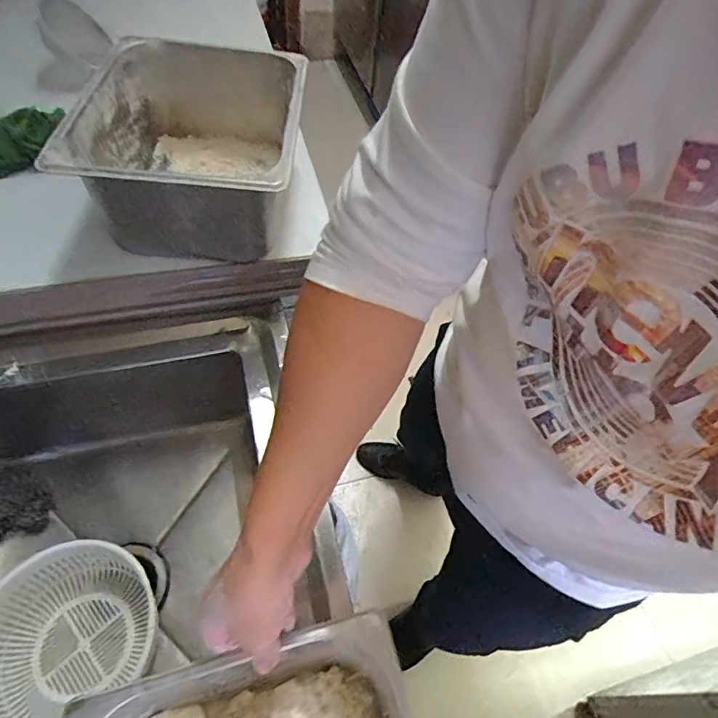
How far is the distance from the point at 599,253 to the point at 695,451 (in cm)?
9.8

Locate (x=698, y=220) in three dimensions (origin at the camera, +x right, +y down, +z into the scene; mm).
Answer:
(120, -49, 171)

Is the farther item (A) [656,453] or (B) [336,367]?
(B) [336,367]

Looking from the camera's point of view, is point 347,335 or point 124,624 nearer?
point 347,335

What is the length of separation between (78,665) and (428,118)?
0.718 metres

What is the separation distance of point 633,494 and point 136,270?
59.5 centimetres

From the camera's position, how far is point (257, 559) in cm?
33.5

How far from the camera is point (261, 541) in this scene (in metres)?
0.334

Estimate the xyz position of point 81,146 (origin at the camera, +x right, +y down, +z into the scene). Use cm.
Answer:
(-32.7, -25.1, 56.8)

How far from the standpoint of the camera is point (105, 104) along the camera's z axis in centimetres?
60.0

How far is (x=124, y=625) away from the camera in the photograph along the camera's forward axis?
619 mm

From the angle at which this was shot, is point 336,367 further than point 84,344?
No

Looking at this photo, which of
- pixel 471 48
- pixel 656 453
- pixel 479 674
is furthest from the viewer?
pixel 479 674

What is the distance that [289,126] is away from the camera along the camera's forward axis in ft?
1.873

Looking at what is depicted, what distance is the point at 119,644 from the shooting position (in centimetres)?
60.6

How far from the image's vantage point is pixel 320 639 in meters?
0.407

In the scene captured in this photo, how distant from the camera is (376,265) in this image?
0.297m

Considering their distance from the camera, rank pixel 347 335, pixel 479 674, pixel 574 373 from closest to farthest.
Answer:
pixel 574 373 < pixel 347 335 < pixel 479 674

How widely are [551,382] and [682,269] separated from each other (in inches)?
4.35

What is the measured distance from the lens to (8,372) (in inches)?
23.45

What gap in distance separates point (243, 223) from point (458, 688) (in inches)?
46.14

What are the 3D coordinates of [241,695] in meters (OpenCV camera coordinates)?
(-0.104, 0.297, 0.425)

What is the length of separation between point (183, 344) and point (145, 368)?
0.188 ft
